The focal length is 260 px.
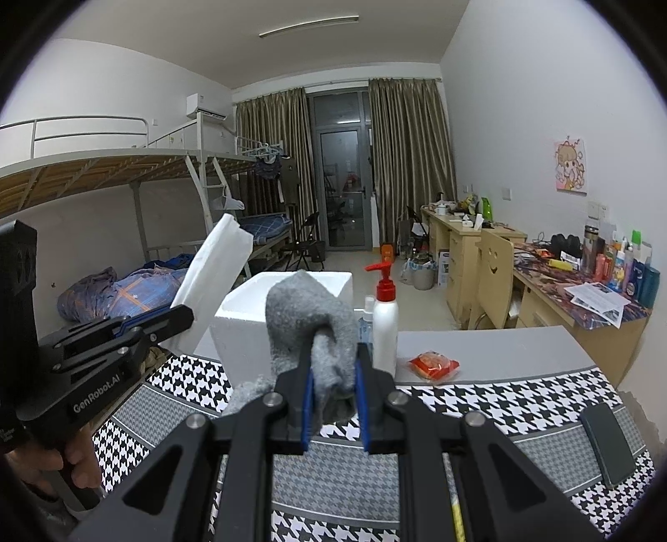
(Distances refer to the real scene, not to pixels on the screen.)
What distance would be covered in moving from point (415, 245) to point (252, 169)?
2452 millimetres

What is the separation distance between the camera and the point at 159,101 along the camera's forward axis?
6.185 feet

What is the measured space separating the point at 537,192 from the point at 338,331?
193.6cm

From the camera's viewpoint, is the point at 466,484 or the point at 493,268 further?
the point at 493,268

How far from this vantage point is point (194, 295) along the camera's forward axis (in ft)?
0.562

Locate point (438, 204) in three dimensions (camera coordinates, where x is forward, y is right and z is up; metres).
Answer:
(2.670, 1.199, 0.913)

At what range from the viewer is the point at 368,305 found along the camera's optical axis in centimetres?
41.5

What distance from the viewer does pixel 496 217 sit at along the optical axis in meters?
2.035

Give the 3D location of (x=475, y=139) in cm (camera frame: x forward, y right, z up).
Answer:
(219.5, 158.5, 161.9)

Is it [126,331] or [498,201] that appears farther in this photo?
[498,201]

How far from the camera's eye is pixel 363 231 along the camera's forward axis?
156.28 inches

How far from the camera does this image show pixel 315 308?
4.70 inches

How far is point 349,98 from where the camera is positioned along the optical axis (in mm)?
3206

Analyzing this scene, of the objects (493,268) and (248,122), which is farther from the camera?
(248,122)

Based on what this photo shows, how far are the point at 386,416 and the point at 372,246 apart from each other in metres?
4.034

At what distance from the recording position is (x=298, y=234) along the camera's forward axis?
390.6 centimetres

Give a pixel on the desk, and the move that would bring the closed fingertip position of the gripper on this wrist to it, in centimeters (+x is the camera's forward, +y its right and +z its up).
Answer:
[500,354], offset (28.5, 32.7, -10.1)

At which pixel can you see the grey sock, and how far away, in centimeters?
[307,324], 12.1 centimeters

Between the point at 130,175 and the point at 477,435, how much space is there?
8.356ft
